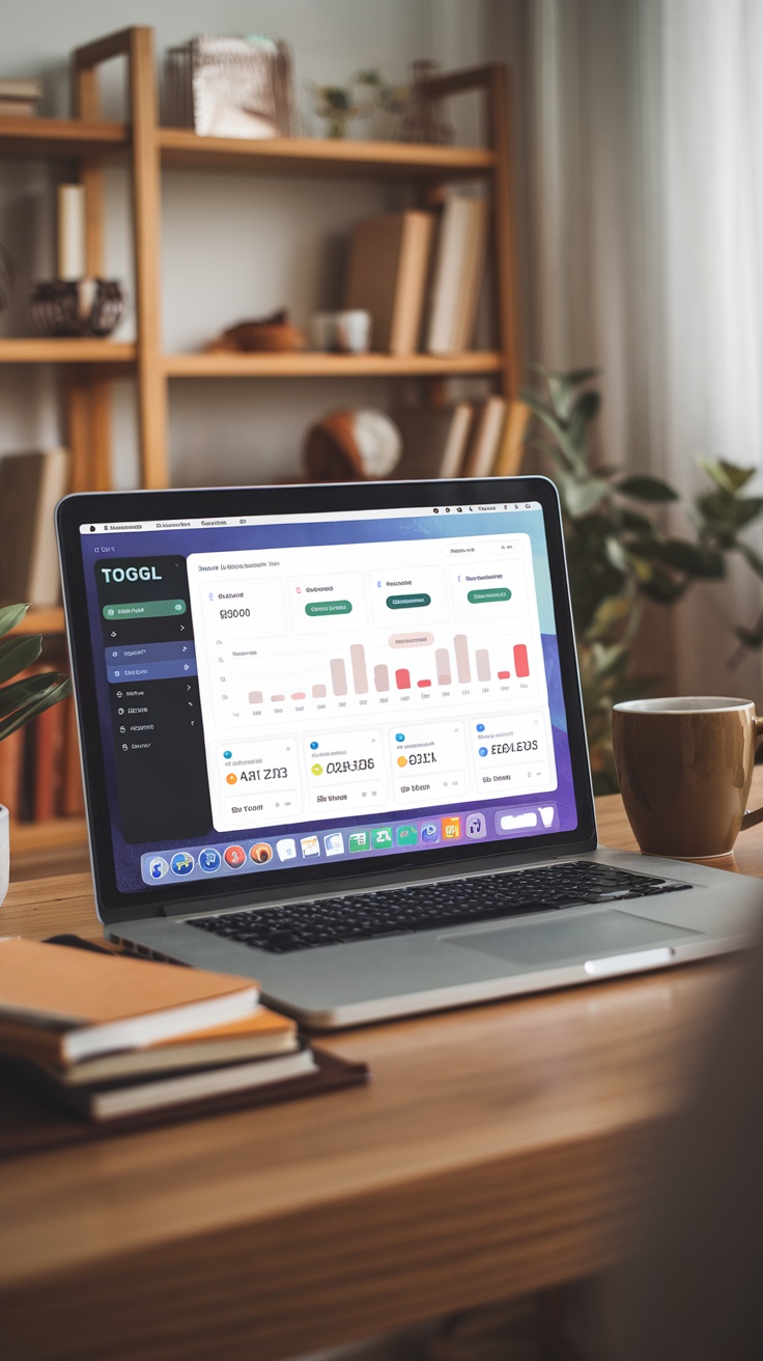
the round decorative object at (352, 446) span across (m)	0.15
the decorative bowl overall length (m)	0.13
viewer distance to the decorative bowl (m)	3.01
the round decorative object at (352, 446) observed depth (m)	3.20
